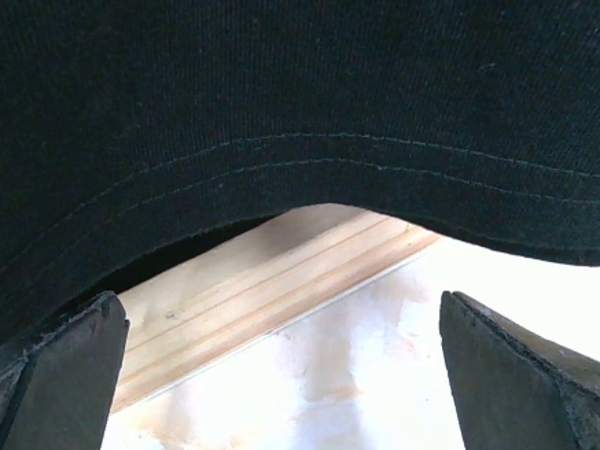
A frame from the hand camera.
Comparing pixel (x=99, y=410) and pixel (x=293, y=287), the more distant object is pixel (x=293, y=287).
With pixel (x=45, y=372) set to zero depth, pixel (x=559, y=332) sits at 5 inches.
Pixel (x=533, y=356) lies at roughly 4 inches from the camera.
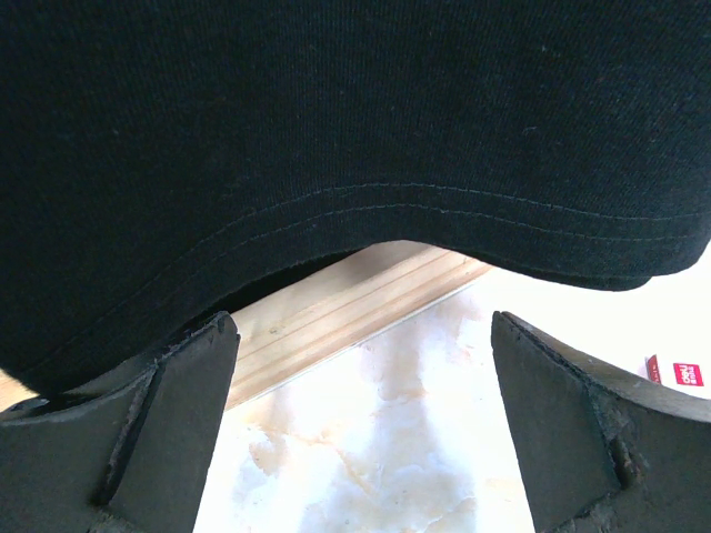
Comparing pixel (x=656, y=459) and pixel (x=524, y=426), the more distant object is pixel (x=524, y=426).
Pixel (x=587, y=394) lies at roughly 3 inches from the camera.
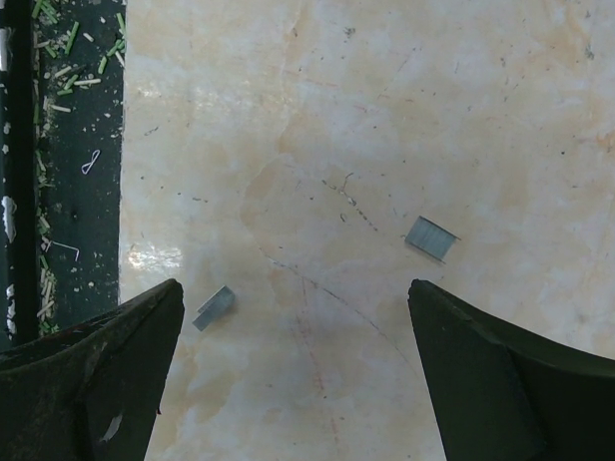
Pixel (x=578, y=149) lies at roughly 7 inches from the camera.
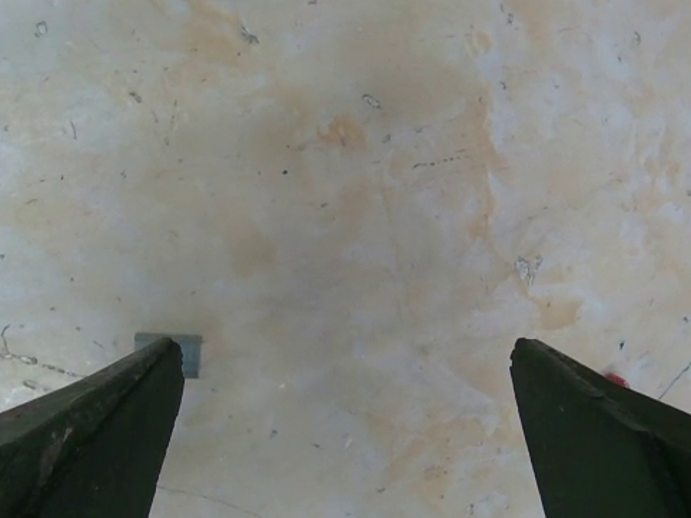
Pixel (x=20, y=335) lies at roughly 7 inches from the camera.
